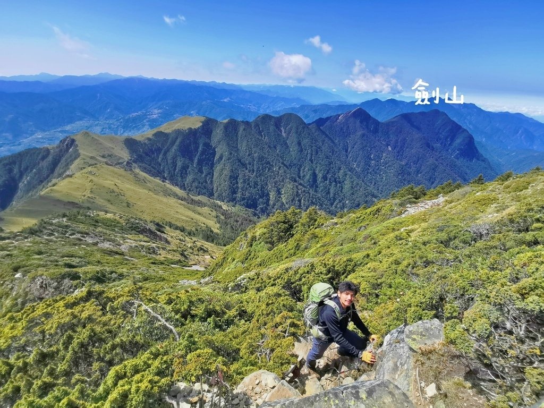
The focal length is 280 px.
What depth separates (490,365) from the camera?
641 centimetres

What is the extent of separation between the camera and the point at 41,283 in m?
49.9

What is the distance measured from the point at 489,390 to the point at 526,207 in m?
20.2

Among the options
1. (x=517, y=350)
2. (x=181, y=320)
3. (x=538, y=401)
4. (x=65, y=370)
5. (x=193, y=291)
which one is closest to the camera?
(x=538, y=401)

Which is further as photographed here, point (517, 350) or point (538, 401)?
point (517, 350)

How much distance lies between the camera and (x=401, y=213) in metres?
47.5

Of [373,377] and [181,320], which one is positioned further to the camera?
[181,320]

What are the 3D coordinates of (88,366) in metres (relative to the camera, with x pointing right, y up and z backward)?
(-8.01, -7.11, -12.37)

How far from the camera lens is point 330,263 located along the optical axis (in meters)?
23.8

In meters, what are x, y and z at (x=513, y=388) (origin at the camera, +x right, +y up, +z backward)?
(4.83, -3.68, -5.66)

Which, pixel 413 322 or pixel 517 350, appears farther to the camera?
pixel 413 322

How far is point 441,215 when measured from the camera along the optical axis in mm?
31688

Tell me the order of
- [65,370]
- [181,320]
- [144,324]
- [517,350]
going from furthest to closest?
1. [181,320]
2. [144,324]
3. [65,370]
4. [517,350]

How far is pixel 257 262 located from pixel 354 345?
5322 cm

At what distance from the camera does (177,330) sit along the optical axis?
15.3m

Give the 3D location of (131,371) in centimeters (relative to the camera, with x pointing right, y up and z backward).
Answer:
(-460, -548, -927)

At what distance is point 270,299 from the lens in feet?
61.6

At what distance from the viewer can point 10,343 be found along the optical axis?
1510cm

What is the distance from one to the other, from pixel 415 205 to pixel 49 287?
64.6 m

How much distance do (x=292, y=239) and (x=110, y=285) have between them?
35033 mm

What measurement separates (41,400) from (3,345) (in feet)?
30.8

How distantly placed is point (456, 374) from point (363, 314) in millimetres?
6903

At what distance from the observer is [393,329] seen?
10016 mm
